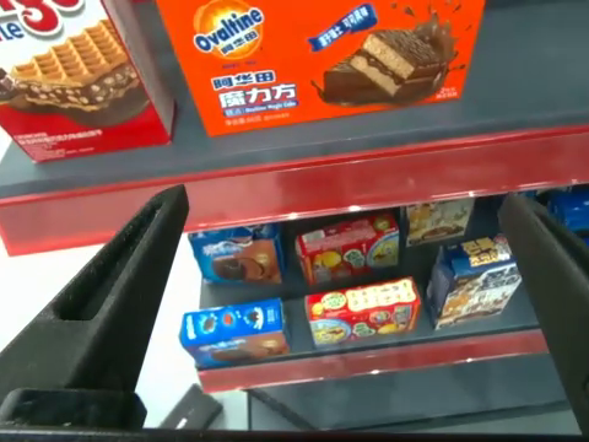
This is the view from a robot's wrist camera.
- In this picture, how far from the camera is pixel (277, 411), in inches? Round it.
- approximately 36 inches
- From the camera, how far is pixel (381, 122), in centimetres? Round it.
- approximately 25 centimetres
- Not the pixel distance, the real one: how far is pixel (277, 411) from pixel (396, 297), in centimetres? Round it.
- approximately 57 centimetres
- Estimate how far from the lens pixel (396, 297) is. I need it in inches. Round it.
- approximately 20 inches
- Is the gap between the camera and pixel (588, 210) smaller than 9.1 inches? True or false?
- false
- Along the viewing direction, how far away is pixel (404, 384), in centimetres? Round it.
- approximately 93 centimetres
